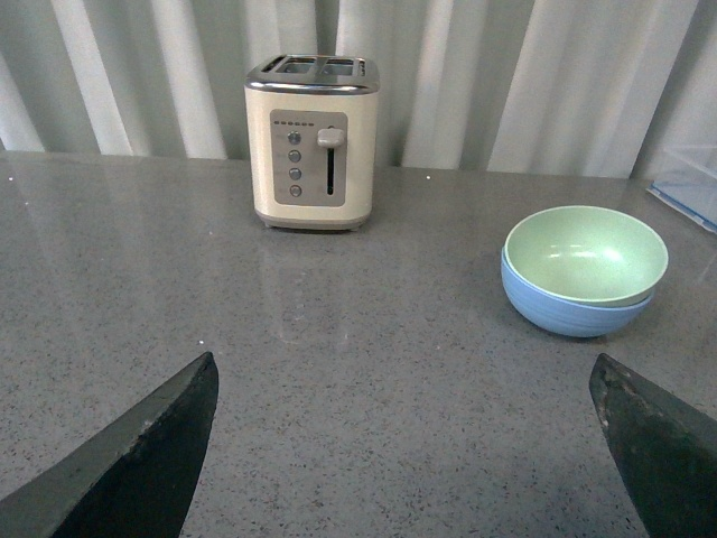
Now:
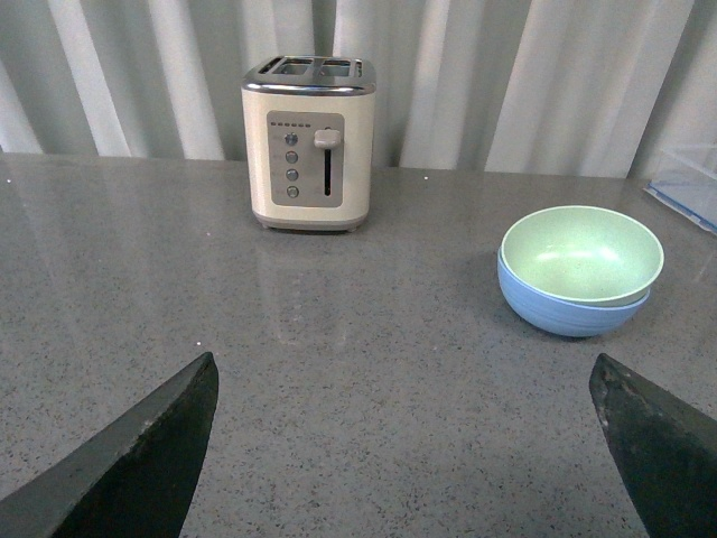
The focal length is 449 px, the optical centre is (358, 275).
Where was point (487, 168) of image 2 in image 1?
[490, 168]
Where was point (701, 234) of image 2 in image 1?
[705, 235]
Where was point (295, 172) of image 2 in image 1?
[298, 171]
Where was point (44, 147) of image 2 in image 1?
[46, 145]
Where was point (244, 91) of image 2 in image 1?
[248, 89]
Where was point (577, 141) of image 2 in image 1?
[580, 141]
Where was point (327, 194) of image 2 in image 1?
[330, 193]
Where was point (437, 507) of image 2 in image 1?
[441, 507]
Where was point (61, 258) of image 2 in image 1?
[63, 256]
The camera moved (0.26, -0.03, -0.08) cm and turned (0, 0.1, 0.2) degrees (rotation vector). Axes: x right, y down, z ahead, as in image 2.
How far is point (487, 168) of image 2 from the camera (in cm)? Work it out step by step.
Match in image 1: (490, 168)
Lens distortion: small
Corrected for the turn = (490, 168) rotated by (0, -0.1, -0.2) degrees = (489, 168)
Shift in x = 489 - 487 = 2 px, too small to triangulate
Depth by eye ~ 79.4 cm
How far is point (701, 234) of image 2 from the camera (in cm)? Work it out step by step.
Match in image 1: (705, 235)
Lens distortion: small
Corrected for the turn = (705, 235) rotated by (0, -0.1, -0.2) degrees = (704, 234)
Shift in x = 704 - 701 = 3 px, too small to triangulate
Depth by eye ~ 60.9 cm
